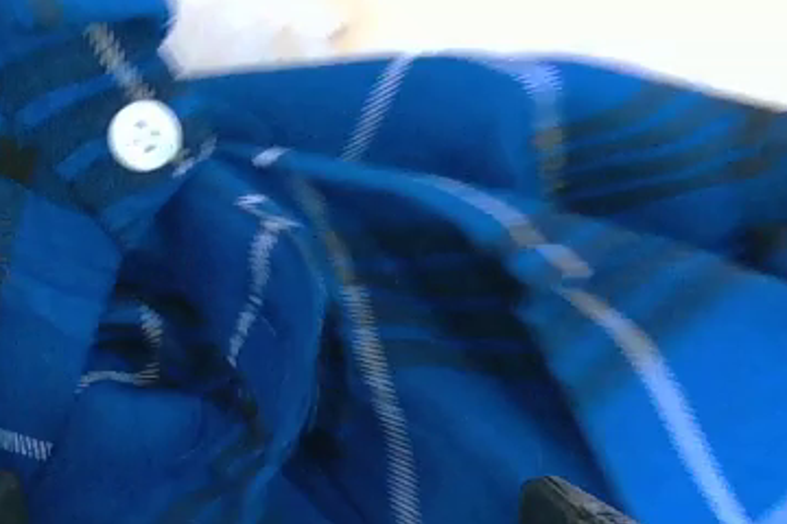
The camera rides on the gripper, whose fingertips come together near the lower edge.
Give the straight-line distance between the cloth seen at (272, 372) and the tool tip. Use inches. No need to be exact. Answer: 1 inch
